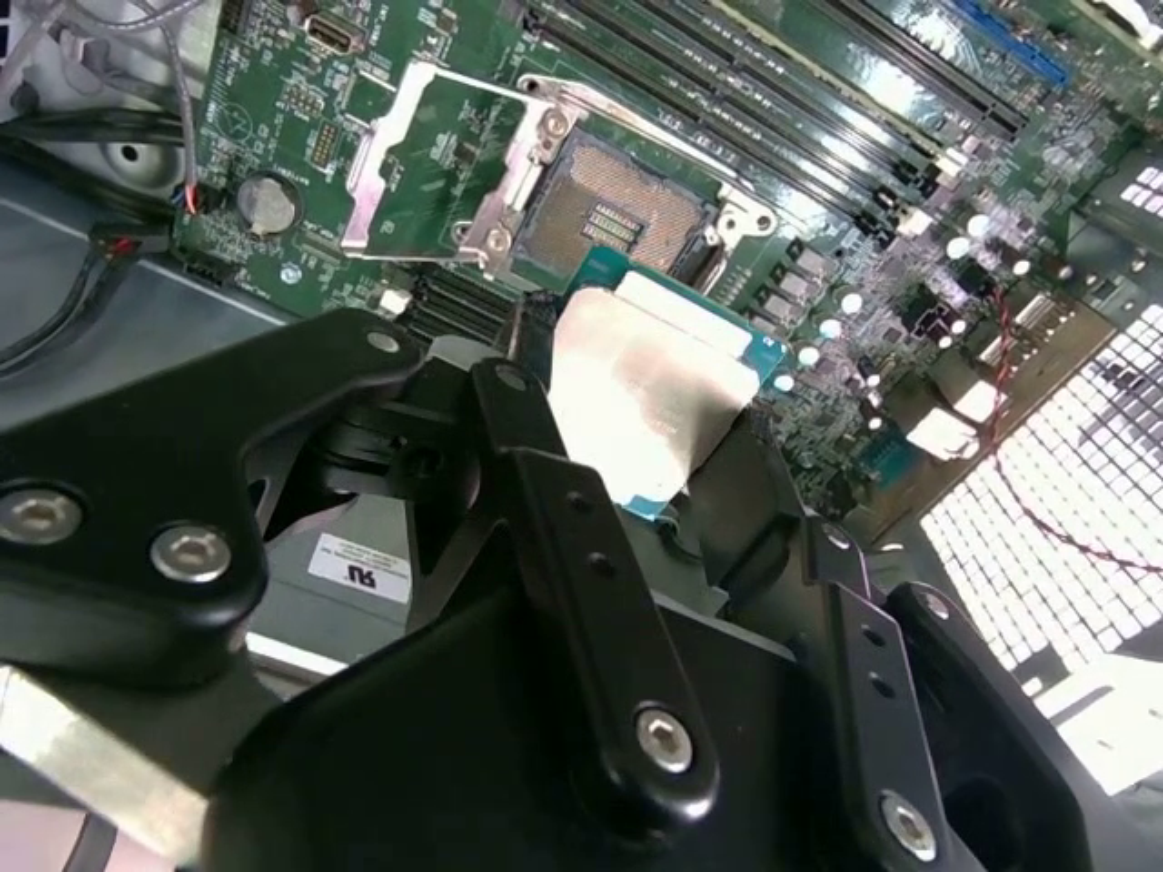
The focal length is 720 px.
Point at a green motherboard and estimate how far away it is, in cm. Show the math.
Pixel: (805, 158)
Edge pixels: (178, 252), (1062, 252)
Apparent size = 1062 - 178 = 884 px
Physical size ≈ 33.1 cm
Distance from the camera = focal length × physical size / apparent size = 720 × 33.1 / 884 = 27.0 cm
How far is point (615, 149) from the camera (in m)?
0.244
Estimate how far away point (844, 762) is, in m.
0.073
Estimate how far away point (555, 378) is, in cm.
15.0
